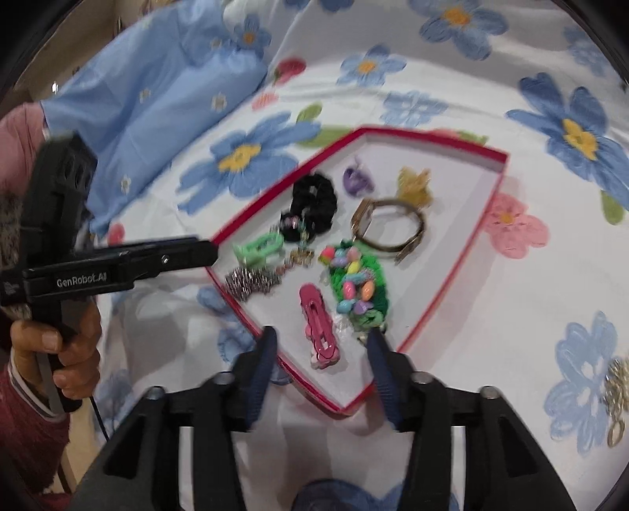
**Question:** Say whether point (513, 264) sits closer to the lens than point (144, 268) does. Write 1 for yes and 0 for no.
**Answer:** 0

**Question:** I'd like to know the distance between point (513, 264) and point (410, 136). Tell me briefly.
**Answer:** roughly 20.8 centimeters

**Question:** Say the depth of point (363, 218). Answer in a sentence.
**Answer:** The depth is 19.4 centimeters.

